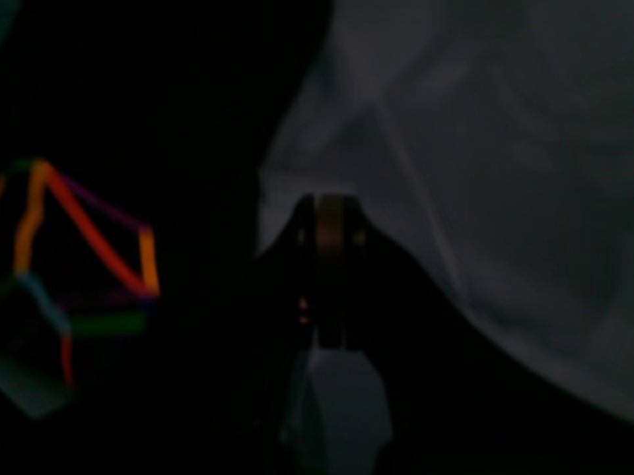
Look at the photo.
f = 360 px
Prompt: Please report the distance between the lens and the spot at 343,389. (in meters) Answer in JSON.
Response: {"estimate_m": 0.18}

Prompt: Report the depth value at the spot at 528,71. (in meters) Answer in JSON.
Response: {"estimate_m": 0.17}

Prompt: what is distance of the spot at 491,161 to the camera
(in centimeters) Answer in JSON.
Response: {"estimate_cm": 17}

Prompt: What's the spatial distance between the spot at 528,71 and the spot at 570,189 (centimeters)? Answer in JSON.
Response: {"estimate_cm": 6}

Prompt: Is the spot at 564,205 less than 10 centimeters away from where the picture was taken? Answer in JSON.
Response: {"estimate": false}

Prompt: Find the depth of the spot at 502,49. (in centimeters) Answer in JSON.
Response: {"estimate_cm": 17}

